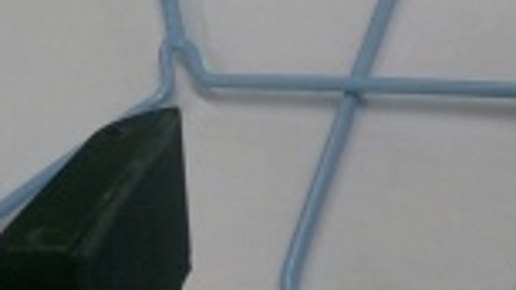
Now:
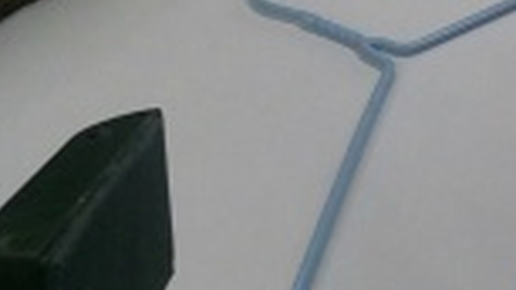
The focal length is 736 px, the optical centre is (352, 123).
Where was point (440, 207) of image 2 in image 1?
[478, 95]
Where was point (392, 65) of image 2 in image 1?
out of view
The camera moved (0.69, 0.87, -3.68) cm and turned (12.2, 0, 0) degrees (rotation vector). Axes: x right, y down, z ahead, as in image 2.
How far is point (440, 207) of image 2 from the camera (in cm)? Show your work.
Same point in image 1: (478, 95)
Lens distortion: small
With the camera's turn undone = (478, 95) rotated by (-12.2, 0, 0) degrees = (480, 253)
Parallax in y = 253 - 207 = 46 px
Pixels from centre = 253 - 123 = 130 px
Depth = (focal length × move down - pixels from centre × move ahead) / parallax = (736 × 0.87 - 130 × (-3.68)) / 46 = (640.32 - (-478.4)) / 46 = 1118.72 / 46 = 24.3 cm
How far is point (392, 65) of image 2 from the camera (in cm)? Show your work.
Same point in image 1: out of view, so can't triangulate
Estimated depth ≈ 29.0 cm
